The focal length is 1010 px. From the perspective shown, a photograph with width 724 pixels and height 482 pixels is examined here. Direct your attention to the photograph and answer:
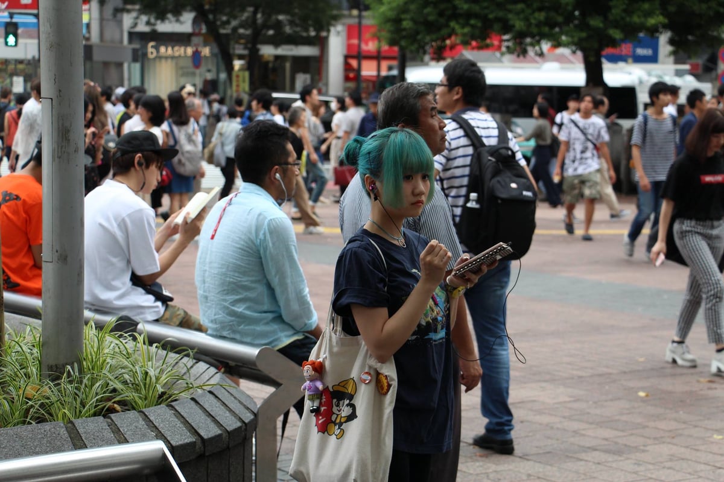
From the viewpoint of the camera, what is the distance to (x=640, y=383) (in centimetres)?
669

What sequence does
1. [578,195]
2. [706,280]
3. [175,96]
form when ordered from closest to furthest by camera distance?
1. [706,280]
2. [175,96]
3. [578,195]

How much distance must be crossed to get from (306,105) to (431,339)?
589 inches

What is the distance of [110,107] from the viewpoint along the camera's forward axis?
1531 centimetres

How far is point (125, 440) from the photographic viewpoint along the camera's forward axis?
3.00m

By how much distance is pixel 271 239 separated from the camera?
14.5 ft

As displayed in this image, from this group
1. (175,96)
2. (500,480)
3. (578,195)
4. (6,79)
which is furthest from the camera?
(6,79)

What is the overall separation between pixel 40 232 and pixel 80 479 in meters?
3.14

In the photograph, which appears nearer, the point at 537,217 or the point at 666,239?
the point at 666,239

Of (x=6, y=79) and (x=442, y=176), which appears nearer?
(x=442, y=176)

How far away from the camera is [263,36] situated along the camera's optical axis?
50812 millimetres

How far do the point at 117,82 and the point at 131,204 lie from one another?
41.5 meters

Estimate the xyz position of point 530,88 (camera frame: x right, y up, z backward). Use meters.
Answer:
(4.34, 3.93, -26.16)

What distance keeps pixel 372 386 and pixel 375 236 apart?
457mm

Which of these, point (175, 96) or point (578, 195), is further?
point (578, 195)

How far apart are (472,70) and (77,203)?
239 cm

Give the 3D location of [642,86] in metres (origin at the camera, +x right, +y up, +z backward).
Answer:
(7.13, 3.93, -25.77)

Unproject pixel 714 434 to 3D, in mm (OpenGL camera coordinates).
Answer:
(1937, -1066, -5570)

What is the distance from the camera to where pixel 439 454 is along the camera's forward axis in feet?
10.3

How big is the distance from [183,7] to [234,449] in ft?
151

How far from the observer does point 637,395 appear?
639 cm

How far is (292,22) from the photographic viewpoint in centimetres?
4897

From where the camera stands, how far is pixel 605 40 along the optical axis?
24953mm
